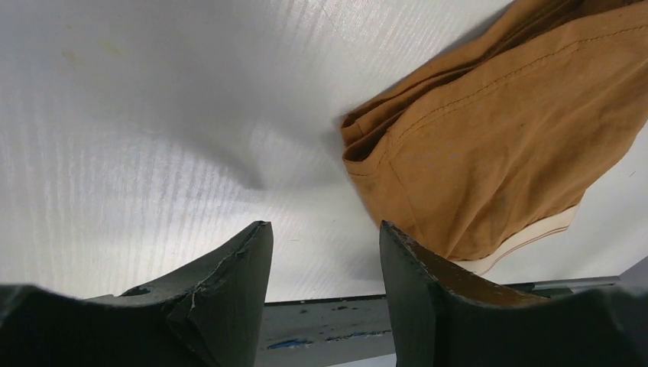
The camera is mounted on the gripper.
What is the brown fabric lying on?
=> A pale, flat surface
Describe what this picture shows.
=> Two black gripper fingers reach in over a pale surface where a folded piece of brown fabric with a stitched edge is lying.
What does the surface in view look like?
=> Smooth, pale and whitish-grey
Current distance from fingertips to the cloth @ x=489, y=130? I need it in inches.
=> Around 4.1 in.
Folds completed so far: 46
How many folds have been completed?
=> 46 folds
